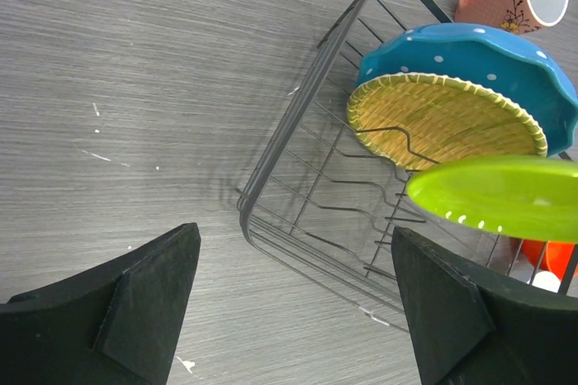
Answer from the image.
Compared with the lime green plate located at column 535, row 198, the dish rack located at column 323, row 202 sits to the left in the photo.
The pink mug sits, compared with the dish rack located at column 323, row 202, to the right in the photo.
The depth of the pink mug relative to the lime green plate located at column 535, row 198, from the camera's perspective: farther.
